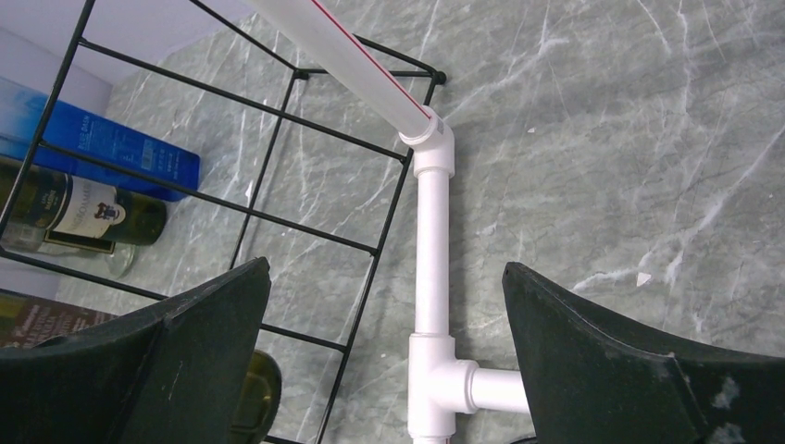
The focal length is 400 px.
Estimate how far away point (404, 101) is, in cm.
27.6
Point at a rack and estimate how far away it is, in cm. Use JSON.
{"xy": [423, 71], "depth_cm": 38.7}
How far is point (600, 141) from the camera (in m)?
0.286
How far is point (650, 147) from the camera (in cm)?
26.8
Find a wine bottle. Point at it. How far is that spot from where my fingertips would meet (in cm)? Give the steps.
Where the fingertips would meet: at (384, 270), depth ≈ 14.9 cm
Wine bottle: at (67, 203), depth ≈ 47.5 cm
Ahead = object depth − fingertip depth = 47.5 − 14.9 = 32.6 cm
Right of the fingertips ≈ -39.3 cm
Down from the fingertips ≈ -3.8 cm
Distance = √(ahead² + right² + down²) = √(32.6² + (-39.3)² + (-3.8)²) = 51.2 cm
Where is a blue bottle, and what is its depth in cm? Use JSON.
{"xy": [80, 131], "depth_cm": 44.5}
